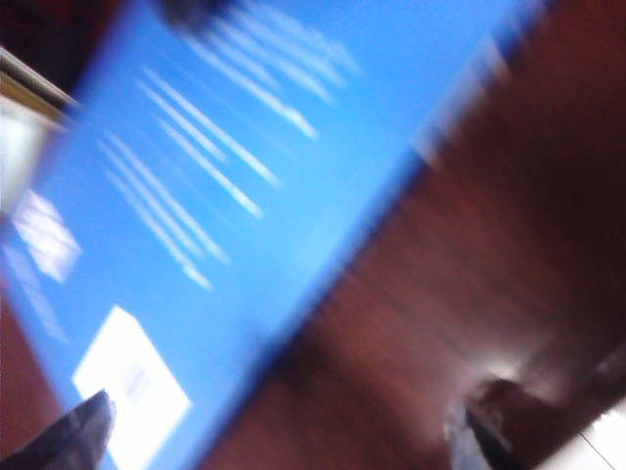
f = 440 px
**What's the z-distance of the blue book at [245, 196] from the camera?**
7 in

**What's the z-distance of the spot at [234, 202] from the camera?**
7 in

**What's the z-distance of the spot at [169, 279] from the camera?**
7 in

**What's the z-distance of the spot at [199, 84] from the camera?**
7 in

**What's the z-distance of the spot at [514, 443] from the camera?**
5 in

